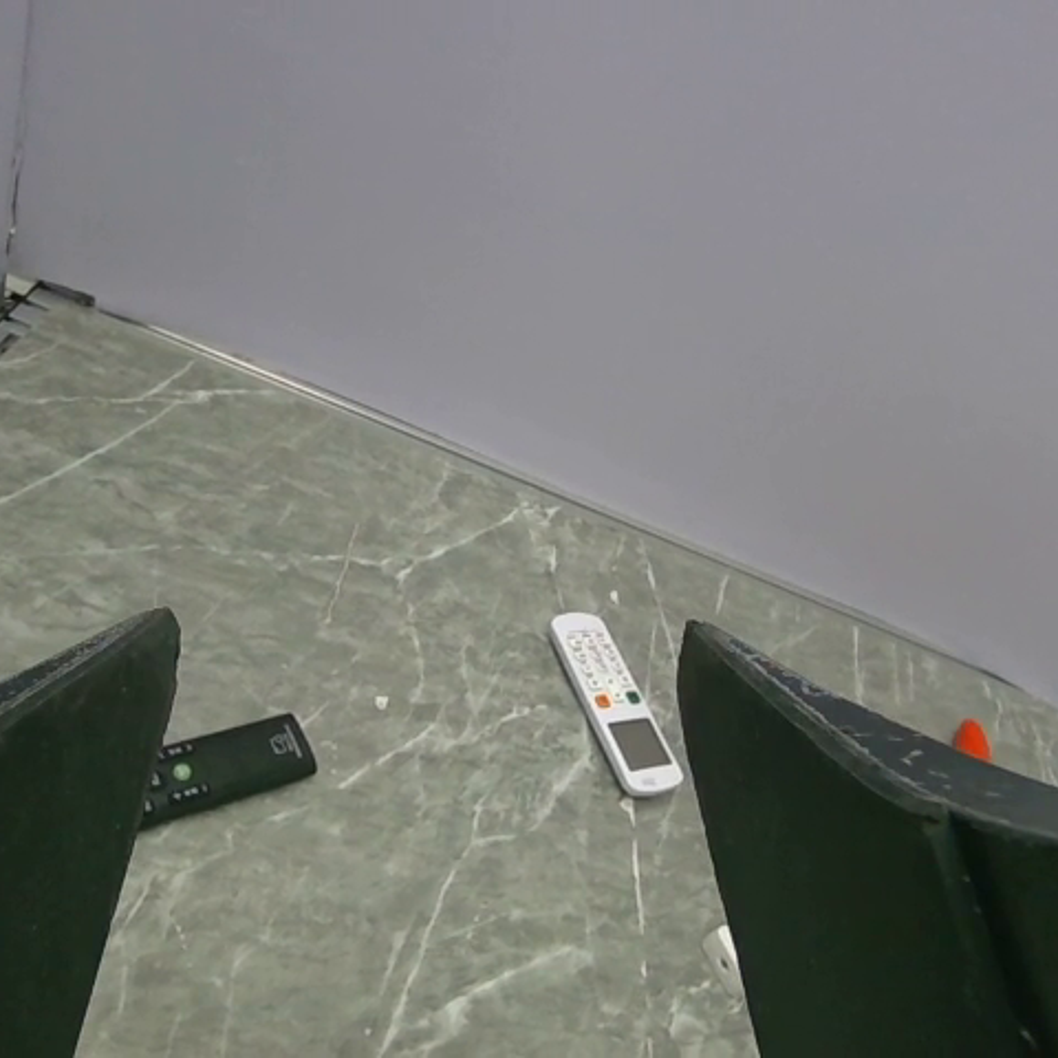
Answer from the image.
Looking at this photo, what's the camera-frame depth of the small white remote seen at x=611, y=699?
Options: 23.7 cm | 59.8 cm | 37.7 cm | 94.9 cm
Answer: 59.8 cm
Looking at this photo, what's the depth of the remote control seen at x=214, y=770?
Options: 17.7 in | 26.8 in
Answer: 17.7 in
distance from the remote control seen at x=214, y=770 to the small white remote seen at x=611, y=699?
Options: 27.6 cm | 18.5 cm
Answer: 27.6 cm
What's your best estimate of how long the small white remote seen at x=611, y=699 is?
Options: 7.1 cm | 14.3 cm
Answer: 14.3 cm
